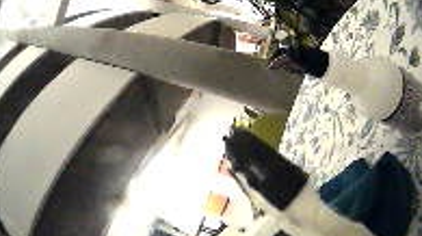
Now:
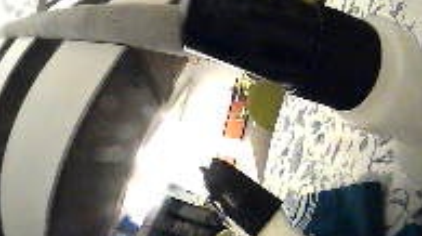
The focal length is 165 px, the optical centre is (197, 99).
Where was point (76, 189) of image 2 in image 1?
[66, 204]
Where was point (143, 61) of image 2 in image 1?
[151, 91]
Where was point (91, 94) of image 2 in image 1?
[97, 113]
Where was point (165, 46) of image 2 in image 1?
[175, 78]
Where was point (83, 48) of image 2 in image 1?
[96, 68]
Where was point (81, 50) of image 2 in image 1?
[93, 70]
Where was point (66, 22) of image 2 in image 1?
[81, 41]
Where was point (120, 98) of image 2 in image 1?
[124, 121]
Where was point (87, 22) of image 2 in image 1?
[103, 45]
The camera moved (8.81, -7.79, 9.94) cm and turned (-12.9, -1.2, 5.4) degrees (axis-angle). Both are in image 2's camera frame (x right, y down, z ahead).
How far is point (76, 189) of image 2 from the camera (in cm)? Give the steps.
In image 1: (66, 204)
Lens distortion: too large to triangulate
Depth by eye ≈ 163.4 cm
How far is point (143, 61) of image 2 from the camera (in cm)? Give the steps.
In image 1: (151, 91)
Lens distortion: small
Without the rotation = (151, 91) rotated by (12.9, 1.2, -5.4) degrees = (151, 57)
Shift in x = 151 - 143 = 8 px, too small to triangulate
Depth by eye ≈ 241.4 cm
